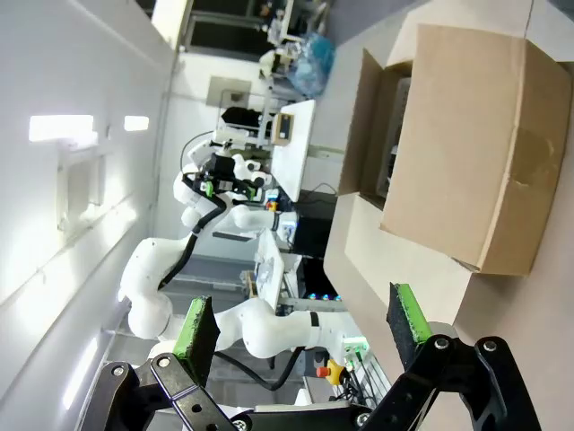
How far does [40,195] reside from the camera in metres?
1.997

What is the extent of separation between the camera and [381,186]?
23.70 inches

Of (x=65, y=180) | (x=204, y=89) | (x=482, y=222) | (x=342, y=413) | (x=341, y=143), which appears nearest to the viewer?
(x=342, y=413)

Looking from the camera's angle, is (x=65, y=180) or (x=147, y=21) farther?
(x=147, y=21)

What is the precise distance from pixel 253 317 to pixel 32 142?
2.132 metres

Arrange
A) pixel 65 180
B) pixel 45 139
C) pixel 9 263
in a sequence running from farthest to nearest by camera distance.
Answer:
pixel 65 180 > pixel 45 139 > pixel 9 263

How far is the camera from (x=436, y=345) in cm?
9.9

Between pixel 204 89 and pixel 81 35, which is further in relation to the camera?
pixel 204 89

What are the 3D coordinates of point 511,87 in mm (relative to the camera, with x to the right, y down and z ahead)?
(218, -131, 245)

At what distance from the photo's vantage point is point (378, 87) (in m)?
0.547

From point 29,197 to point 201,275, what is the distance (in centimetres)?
447.9

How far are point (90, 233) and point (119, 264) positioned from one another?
1203 millimetres

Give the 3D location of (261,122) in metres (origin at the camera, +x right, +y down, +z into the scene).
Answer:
(-0.465, -1.727, 5.486)

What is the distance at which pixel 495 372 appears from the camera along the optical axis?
0.266ft

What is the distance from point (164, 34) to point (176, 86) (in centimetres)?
114.5

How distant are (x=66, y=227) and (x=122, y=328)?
92.17 inches

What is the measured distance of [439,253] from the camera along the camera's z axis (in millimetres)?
354

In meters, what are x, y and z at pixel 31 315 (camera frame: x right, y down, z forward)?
(-1.984, 0.725, 1.884)

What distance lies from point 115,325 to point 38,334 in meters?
2.173

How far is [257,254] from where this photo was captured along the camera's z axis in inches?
111.92

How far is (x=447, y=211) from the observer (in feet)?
1.025

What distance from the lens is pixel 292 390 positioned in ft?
11.236

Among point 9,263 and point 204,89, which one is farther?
point 204,89
